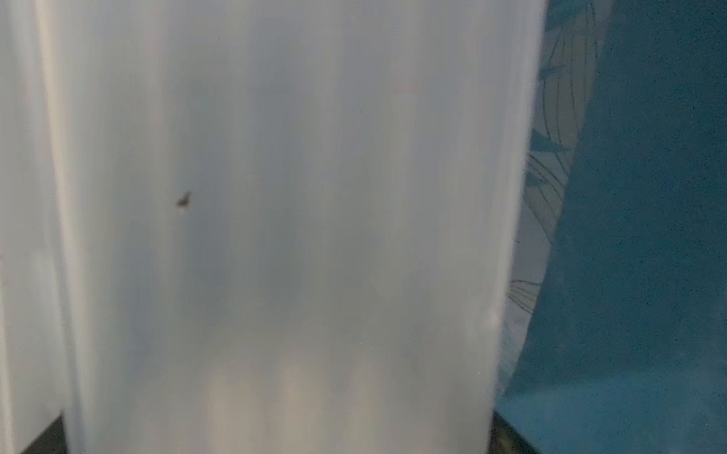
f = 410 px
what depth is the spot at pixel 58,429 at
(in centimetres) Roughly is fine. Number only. 7
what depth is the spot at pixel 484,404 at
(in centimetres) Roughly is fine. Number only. 10
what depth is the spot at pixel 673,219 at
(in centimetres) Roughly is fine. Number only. 11
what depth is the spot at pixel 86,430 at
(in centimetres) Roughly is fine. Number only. 8
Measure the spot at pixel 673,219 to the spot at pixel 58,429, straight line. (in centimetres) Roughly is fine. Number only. 13
